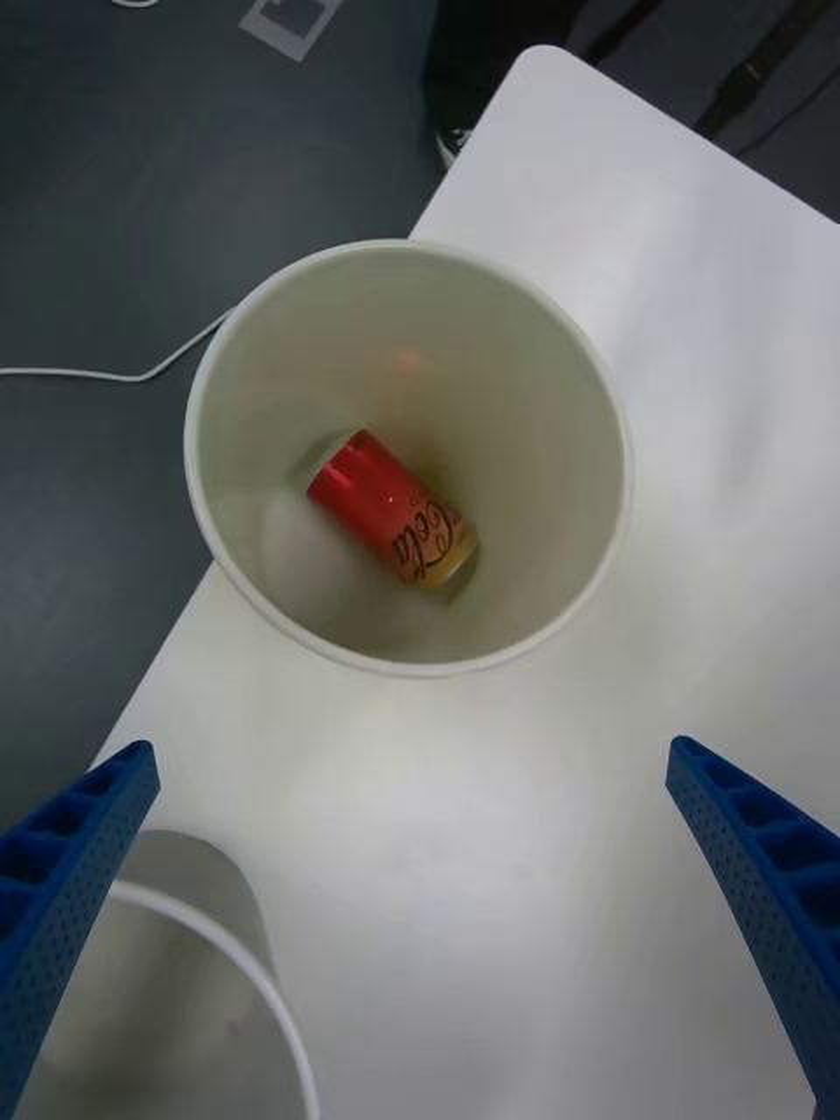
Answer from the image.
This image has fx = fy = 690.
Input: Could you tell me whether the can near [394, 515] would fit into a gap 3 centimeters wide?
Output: No
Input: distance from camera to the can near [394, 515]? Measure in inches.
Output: Approximately 18.4 inches
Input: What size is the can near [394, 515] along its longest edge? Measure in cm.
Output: Approximately 11.8 centimeters
